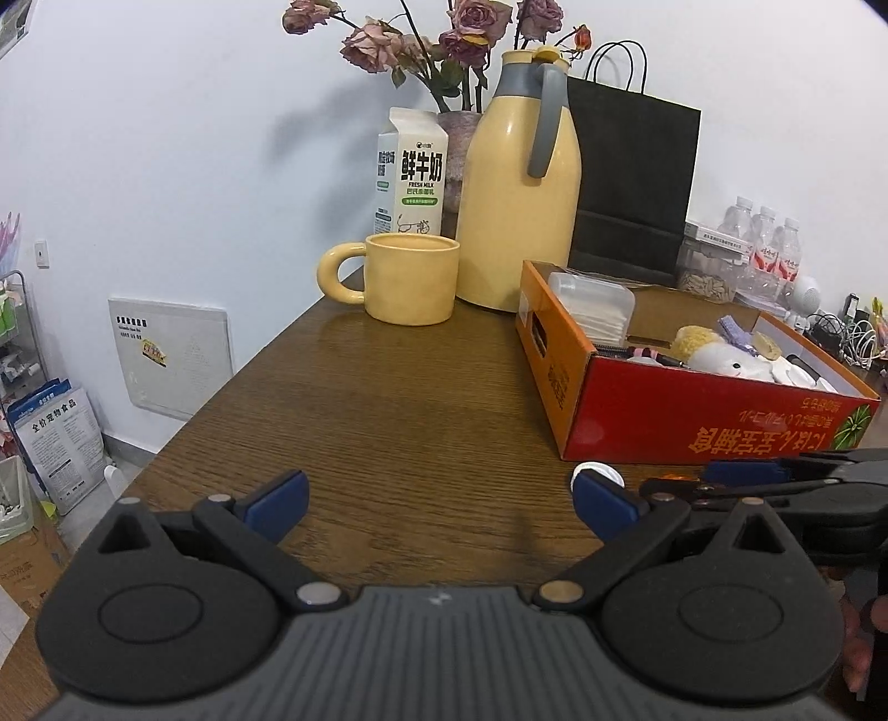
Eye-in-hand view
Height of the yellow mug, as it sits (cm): 7.7
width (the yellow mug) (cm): 13.9
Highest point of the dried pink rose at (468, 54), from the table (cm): 32.6
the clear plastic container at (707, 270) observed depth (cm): 52.3
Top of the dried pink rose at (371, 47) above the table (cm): 33.3
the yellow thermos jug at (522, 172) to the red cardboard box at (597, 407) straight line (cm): 28.2
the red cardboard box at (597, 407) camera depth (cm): 21.4
